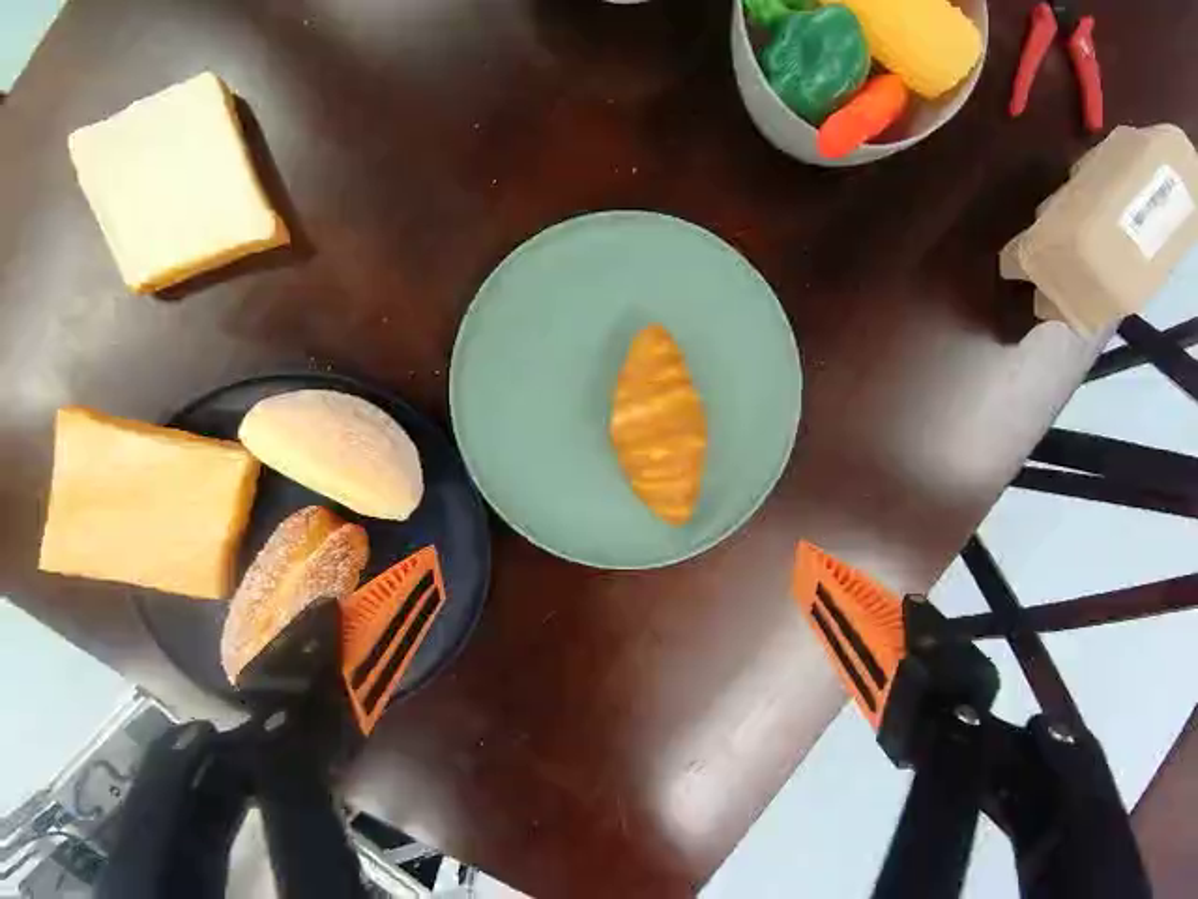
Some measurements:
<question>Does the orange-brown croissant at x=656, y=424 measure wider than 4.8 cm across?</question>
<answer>Yep</answer>
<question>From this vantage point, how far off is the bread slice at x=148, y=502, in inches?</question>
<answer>11.2 in, roughly.</answer>
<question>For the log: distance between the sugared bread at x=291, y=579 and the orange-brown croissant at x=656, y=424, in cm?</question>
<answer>About 25.5 cm apart.</answer>
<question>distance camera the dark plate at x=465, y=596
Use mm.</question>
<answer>Maybe 340 mm.</answer>
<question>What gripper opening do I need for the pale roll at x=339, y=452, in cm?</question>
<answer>I'd put it at 6.5 cm.</answer>
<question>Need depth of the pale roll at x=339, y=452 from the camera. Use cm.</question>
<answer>Close to 27.2 cm.</answer>
